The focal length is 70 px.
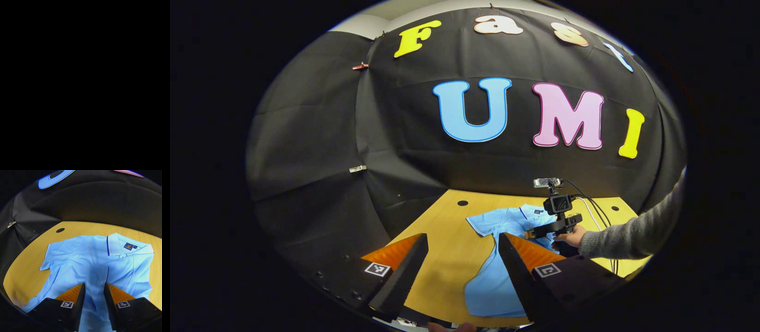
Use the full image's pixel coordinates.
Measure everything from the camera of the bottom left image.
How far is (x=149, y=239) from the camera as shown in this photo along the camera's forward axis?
19.3 centimetres

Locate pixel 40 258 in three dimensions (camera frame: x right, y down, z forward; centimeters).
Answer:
(-16.9, 3.3, 26.6)

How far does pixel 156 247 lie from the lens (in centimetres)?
15.8

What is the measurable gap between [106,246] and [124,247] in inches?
2.43

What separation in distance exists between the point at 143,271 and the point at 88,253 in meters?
0.172

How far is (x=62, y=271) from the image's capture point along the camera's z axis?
0.608 ft

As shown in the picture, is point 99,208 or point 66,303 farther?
point 99,208

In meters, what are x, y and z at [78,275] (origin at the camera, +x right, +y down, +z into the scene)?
(-0.009, 0.069, 0.169)

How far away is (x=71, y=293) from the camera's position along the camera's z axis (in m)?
0.103

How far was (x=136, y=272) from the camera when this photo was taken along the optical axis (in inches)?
4.91

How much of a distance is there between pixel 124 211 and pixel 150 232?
0.169 m

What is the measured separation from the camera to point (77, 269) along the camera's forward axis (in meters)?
0.183

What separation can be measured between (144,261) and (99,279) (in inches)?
5.39

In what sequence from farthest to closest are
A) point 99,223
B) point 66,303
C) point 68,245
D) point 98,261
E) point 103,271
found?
point 99,223, point 68,245, point 98,261, point 103,271, point 66,303

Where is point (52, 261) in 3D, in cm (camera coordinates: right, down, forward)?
(-9.1, 3.7, 21.2)

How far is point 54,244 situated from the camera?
28.0 centimetres

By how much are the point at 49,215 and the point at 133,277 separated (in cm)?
57.7

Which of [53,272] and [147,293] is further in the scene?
[53,272]

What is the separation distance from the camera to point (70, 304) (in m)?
0.065

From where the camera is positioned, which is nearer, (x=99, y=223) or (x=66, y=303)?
(x=66, y=303)

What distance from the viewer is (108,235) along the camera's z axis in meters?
0.265

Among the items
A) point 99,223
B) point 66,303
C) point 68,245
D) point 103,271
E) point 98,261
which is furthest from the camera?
point 99,223

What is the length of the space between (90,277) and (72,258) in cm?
8.5
